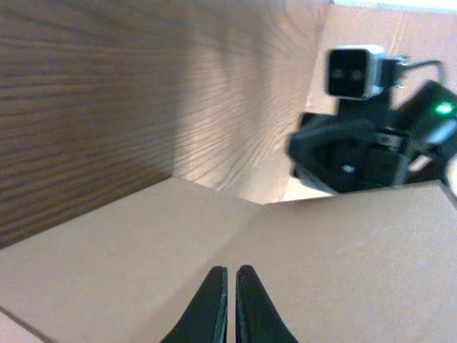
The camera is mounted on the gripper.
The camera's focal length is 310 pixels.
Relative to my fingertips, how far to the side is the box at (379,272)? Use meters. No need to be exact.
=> 0.07 to the right
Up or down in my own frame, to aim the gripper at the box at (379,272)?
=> down
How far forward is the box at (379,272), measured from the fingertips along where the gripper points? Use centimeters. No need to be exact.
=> 3
